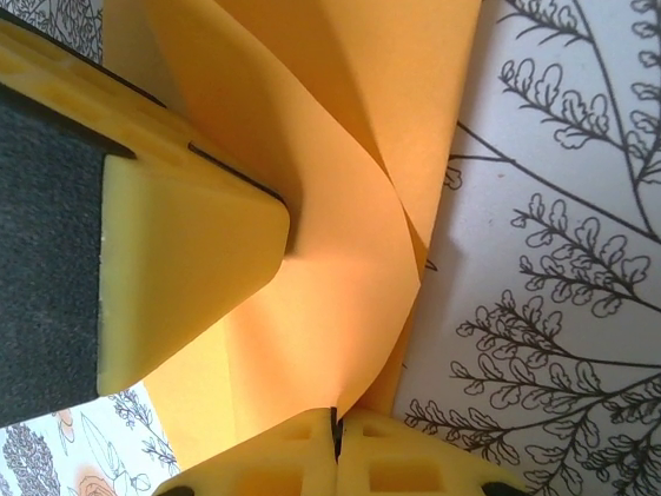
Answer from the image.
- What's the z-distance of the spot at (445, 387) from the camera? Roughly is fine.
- roughly 3 inches
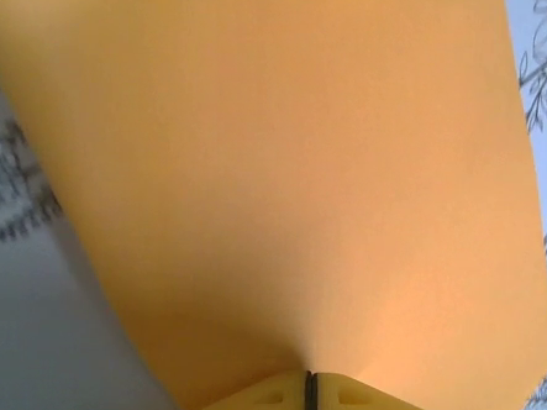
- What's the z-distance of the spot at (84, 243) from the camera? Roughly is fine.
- roughly 3 inches
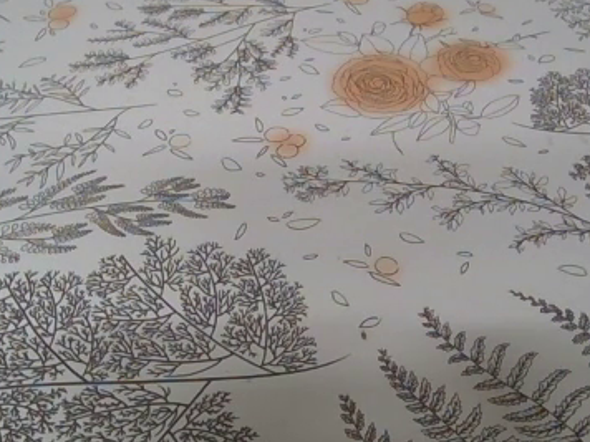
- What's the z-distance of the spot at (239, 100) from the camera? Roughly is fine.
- roughly 10 inches
